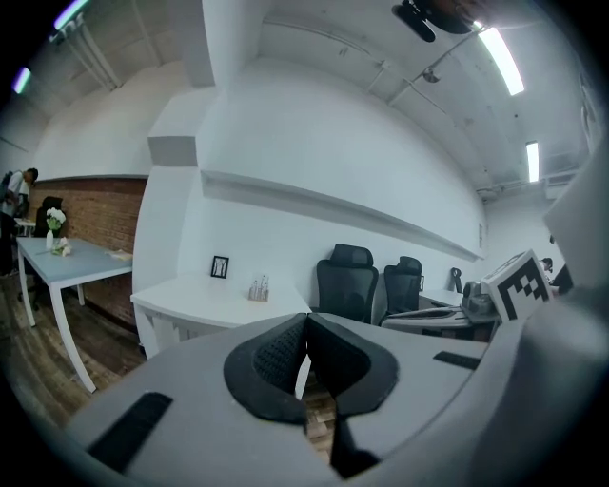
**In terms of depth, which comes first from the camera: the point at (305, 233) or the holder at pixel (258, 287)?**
the holder at pixel (258, 287)

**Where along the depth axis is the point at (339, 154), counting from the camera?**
1.040 m

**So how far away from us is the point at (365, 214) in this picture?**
1.275 m

